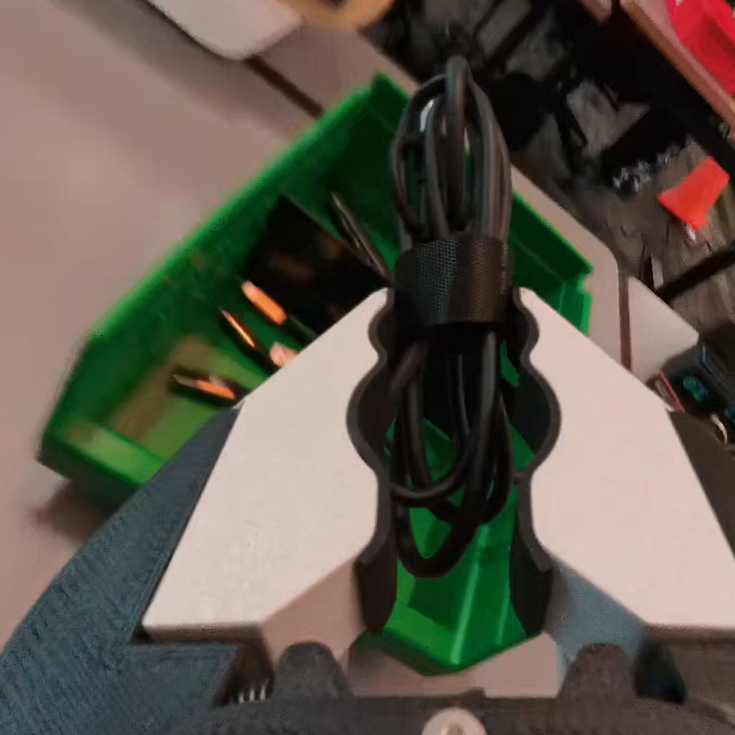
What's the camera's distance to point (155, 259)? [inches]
About 13.7 inches
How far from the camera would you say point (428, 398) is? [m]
About 0.337 metres
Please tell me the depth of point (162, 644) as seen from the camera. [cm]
About 6.7 centimetres
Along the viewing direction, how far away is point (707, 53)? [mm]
About 1417 millimetres
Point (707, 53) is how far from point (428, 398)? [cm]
About 166.6 centimetres
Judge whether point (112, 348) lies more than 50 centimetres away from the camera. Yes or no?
No
